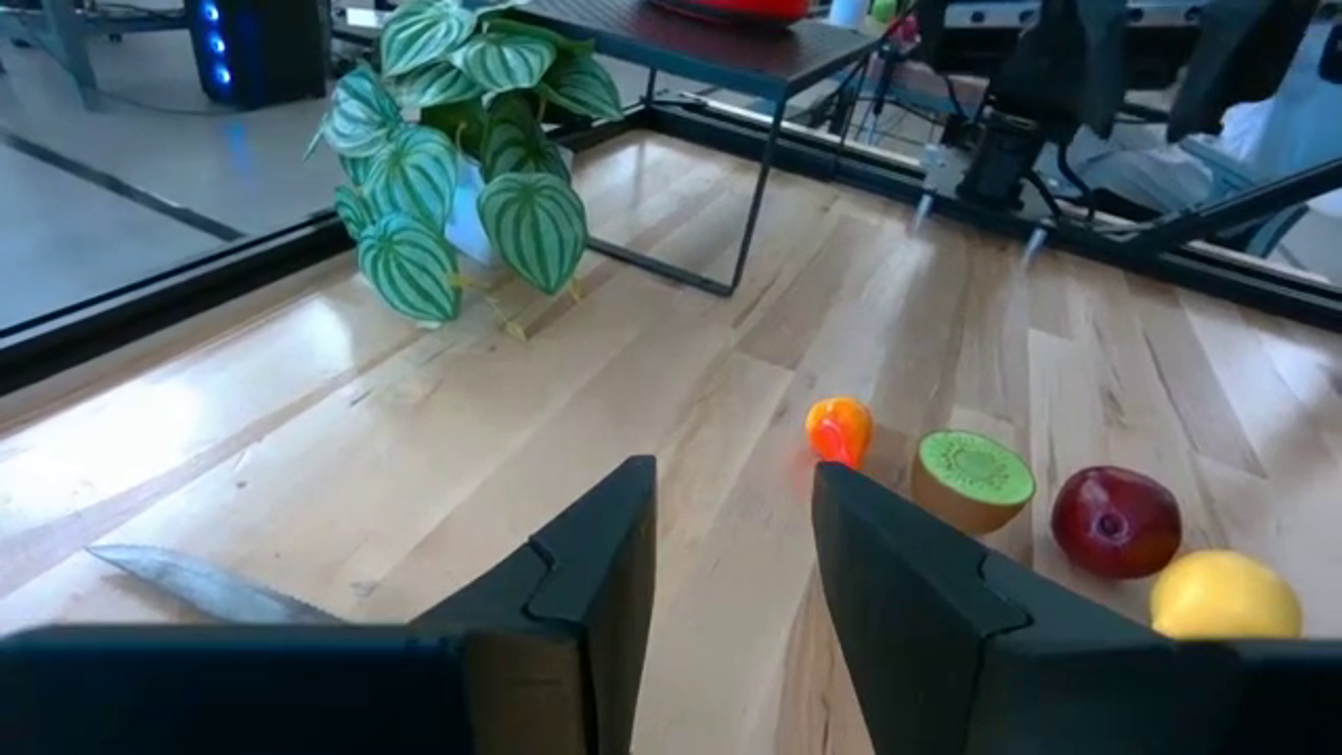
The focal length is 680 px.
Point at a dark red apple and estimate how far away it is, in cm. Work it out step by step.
Pixel: (1116, 510)
Opposite edges: (1104, 574), (1130, 470)
Apparent size = sqrt((1130 - 1104)^2 + (574 - 470)^2) = 107 px
Physical size ≈ 4.6 cm
Depth = focal length * physical size / apparent size = 680 * 4.6 / 107 = 29.2 cm
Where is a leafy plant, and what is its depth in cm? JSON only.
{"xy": [483, 70], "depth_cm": 35.2}
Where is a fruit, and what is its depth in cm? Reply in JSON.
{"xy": [1223, 598], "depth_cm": 24.6}
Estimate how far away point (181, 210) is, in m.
2.149
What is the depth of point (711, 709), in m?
0.217
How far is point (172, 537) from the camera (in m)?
0.234
